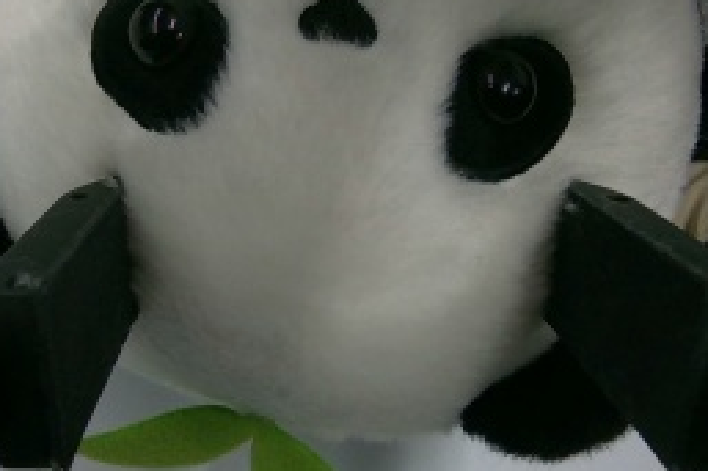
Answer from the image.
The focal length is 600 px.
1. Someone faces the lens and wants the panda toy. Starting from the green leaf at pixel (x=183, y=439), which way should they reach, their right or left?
left
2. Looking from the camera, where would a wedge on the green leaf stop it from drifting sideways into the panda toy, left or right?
right
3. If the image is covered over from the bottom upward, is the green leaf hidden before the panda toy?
yes
